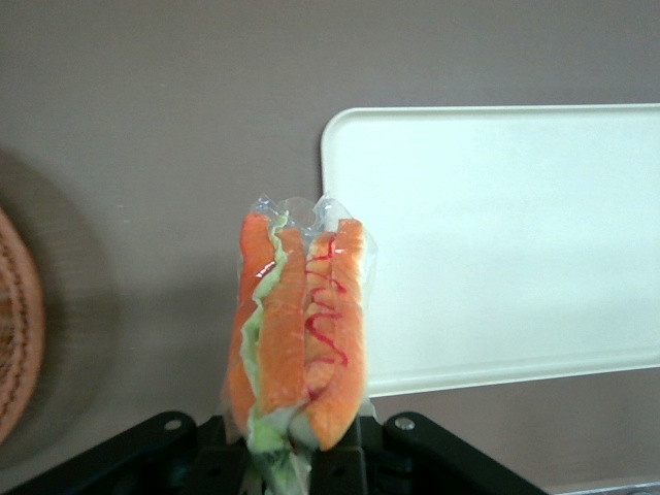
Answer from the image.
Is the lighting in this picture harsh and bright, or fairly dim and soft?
Fairly dim and soft
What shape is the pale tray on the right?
It looks like a rectangle with rounded corners.
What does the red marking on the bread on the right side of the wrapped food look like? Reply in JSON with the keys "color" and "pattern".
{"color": "red", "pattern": "zigzag squiggle"}
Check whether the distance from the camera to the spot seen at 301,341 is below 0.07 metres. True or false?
false
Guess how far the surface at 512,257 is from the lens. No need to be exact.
I'd say 0.39 metres.
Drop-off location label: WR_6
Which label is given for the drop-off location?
WR_6
